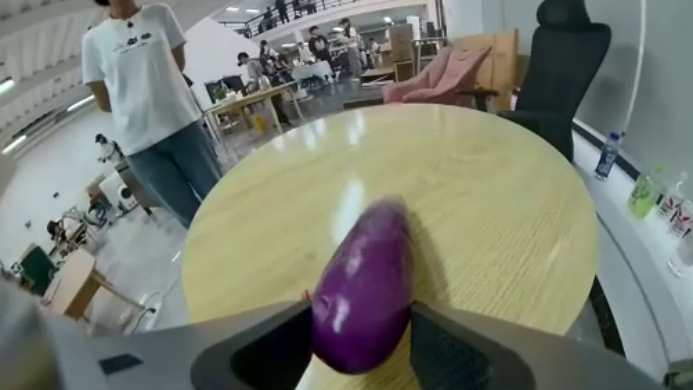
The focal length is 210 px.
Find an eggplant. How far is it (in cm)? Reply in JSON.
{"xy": [361, 299], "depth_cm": 8.5}
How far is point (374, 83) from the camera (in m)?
3.739
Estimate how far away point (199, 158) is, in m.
0.727
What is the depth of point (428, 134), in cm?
35.0
